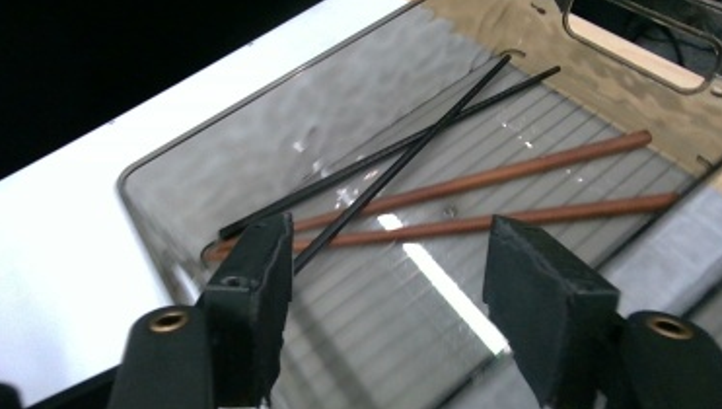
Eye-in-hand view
- How much distance separates the camera from point <6, 80> (cm)? Digits only.
= 35.9
- Who is nearer to the camera, point <166, 22> or point <512, 30>?
= point <512, 30>
- Given point <676, 12> and point <240, 32>, return the one closer to the camera.
= point <676, 12>
